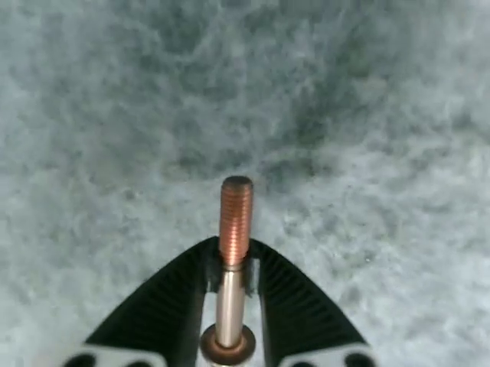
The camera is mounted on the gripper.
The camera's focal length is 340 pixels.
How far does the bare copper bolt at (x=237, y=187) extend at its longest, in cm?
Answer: 3.0 centimetres.
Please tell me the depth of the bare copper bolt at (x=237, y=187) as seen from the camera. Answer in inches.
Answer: 4.2 inches.
